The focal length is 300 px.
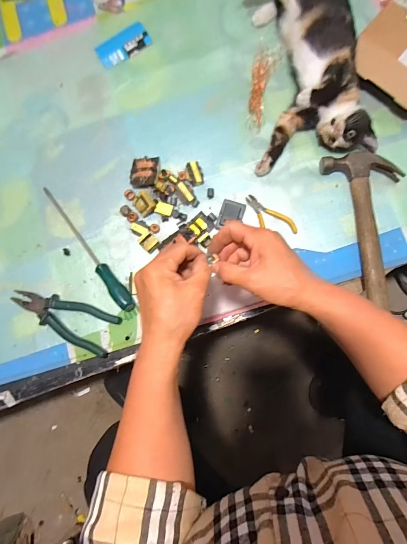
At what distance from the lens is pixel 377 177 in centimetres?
52.5

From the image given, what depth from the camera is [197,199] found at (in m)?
0.544

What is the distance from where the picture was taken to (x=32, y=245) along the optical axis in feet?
1.830

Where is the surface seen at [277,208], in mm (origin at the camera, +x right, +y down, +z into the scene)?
(131, -113, 532)

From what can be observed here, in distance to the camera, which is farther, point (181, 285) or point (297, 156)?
point (297, 156)

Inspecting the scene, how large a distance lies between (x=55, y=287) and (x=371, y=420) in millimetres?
536

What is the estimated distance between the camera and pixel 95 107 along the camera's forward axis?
58.4cm

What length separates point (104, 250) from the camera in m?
0.552

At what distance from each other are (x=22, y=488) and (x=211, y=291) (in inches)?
29.62

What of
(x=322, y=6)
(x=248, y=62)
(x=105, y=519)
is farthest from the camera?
(x=248, y=62)

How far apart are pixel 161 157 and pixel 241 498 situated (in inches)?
20.65

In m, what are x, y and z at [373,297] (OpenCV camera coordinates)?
(0.274, 0.041, 0.483)

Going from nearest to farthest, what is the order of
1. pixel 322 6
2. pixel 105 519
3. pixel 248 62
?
pixel 105 519 < pixel 322 6 < pixel 248 62

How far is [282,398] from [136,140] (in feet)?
2.262

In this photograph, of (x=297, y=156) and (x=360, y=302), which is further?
(x=297, y=156)

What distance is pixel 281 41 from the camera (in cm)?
56.5

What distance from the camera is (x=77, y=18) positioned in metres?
0.626

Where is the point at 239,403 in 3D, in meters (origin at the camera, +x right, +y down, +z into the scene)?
(0.093, 0.338, 0.768)

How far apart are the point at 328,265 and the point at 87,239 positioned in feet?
1.421

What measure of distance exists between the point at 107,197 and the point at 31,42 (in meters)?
0.386

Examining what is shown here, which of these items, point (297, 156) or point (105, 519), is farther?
point (297, 156)

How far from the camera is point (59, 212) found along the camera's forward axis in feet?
1.864

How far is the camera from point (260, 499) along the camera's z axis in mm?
264
